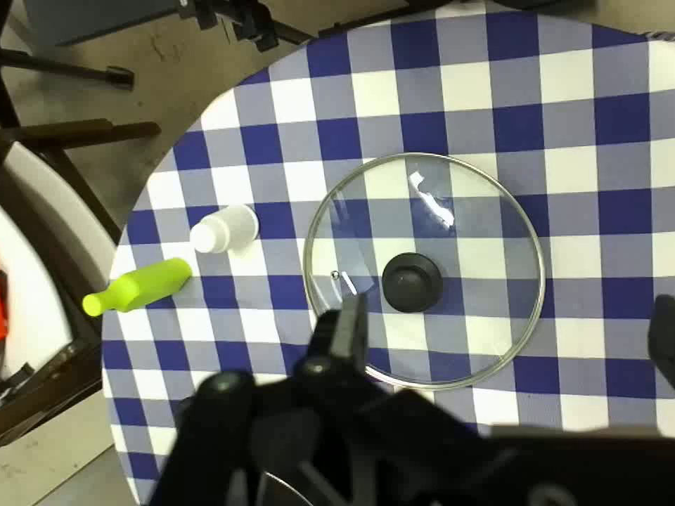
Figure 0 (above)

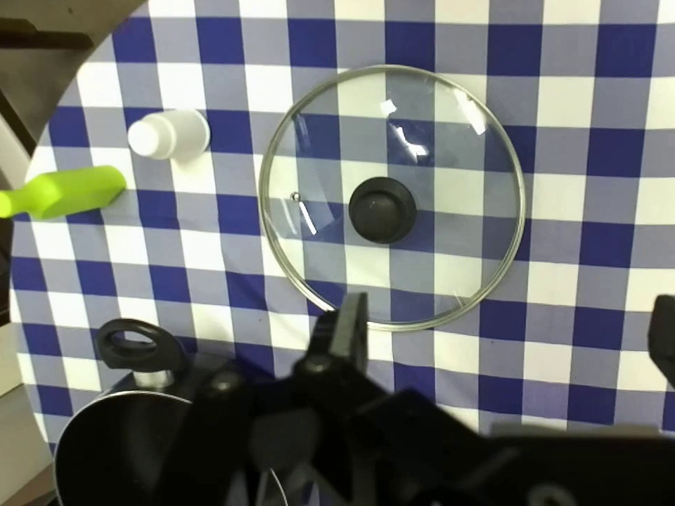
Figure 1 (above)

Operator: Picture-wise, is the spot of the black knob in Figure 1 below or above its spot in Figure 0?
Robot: above
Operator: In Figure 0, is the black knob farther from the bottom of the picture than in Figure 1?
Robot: no
